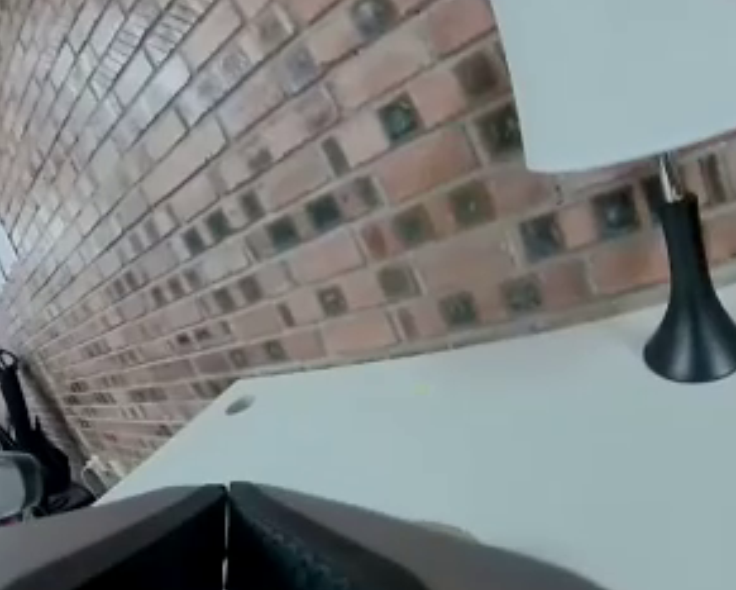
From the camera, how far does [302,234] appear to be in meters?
0.538

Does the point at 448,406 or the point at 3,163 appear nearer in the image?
the point at 448,406

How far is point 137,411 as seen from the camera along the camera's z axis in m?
0.984

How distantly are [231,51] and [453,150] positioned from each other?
323mm

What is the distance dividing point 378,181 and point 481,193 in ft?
0.397

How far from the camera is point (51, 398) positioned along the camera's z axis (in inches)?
55.14

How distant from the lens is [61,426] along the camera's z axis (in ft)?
4.974

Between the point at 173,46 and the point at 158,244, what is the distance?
0.366m

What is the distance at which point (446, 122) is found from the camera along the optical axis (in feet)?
1.370

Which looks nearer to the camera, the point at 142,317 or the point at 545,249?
the point at 545,249

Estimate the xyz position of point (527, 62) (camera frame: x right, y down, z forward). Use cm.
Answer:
(12.0, -15.9, 25.6)

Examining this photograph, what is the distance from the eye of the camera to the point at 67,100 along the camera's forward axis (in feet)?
1.936

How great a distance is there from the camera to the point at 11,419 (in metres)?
1.245

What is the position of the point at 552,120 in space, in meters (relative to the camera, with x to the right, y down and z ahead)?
(0.130, -0.115, 0.255)

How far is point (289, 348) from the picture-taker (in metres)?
0.634

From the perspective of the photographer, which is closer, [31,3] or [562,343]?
[562,343]

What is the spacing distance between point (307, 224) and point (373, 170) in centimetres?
12.2

